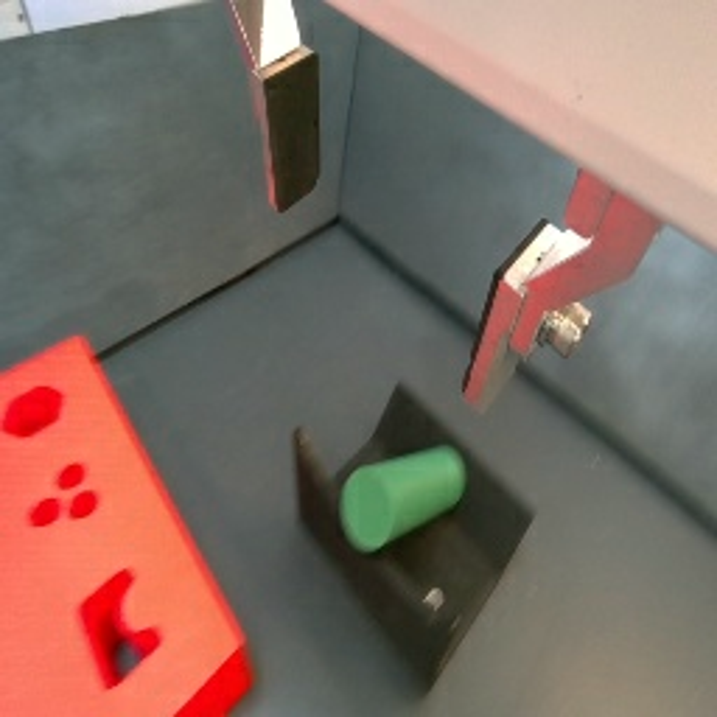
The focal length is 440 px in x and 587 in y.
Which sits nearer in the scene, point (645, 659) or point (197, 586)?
point (197, 586)

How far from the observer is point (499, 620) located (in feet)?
0.921

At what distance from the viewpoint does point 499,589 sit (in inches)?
11.49

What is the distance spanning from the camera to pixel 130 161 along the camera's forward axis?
0.401m

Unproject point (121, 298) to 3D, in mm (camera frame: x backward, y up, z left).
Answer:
(-394, 43, 206)

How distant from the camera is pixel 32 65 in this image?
14.37 inches

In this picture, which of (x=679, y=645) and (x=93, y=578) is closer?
(x=93, y=578)

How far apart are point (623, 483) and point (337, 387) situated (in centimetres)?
23.7

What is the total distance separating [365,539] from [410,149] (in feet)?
1.187

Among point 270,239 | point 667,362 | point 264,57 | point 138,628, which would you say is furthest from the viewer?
point 270,239

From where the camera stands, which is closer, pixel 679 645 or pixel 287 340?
pixel 679 645

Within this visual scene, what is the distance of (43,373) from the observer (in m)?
0.311

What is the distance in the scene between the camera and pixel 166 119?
1.377ft

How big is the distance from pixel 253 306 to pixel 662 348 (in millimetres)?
361

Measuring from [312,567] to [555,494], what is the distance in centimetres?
19.0

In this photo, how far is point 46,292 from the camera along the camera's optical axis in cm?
36.4

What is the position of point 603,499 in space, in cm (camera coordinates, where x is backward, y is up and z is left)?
(-33.4, -8.0, -19.5)

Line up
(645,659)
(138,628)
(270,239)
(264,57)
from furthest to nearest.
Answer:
(270,239)
(645,659)
(138,628)
(264,57)

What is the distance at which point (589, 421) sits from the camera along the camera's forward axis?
37.1 cm

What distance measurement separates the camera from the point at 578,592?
293mm

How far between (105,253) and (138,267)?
2.8 centimetres

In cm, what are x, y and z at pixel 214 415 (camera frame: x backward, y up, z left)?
(-36.1, -3.4, 11.2)

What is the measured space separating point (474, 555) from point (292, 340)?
0.216 meters
